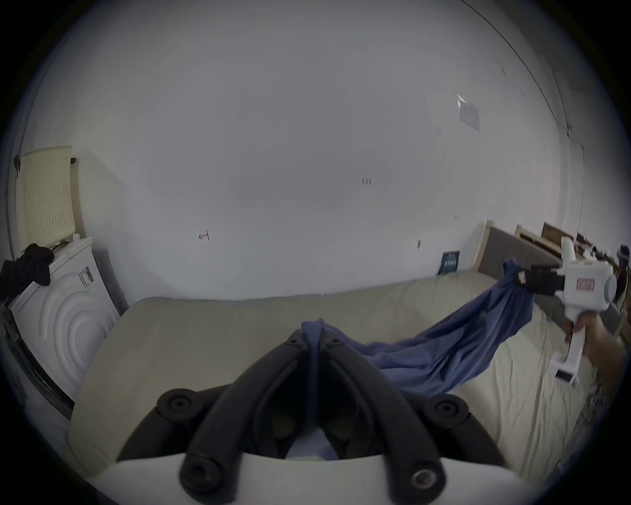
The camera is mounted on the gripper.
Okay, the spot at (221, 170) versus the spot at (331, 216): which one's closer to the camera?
the spot at (221, 170)
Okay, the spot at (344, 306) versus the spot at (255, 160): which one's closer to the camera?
the spot at (255, 160)
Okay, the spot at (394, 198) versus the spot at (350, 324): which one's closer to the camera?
the spot at (350, 324)
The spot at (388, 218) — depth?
around 75.9 centimetres
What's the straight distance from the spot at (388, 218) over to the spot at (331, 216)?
around 26.0 centimetres
